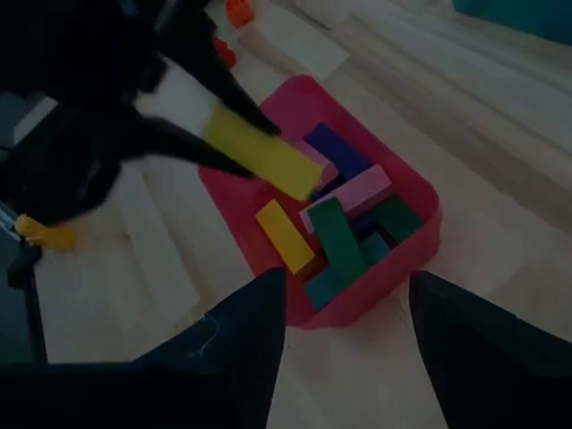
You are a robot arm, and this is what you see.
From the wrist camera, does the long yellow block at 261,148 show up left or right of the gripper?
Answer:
left
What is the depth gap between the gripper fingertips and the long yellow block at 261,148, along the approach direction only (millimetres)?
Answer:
roughly 127 mm
